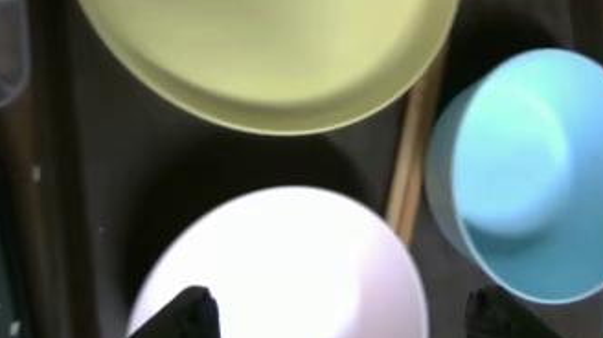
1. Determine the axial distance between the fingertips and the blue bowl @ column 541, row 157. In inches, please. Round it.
8
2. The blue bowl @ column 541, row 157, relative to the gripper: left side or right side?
right
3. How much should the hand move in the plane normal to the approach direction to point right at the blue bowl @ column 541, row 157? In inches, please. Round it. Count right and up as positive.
4, -4
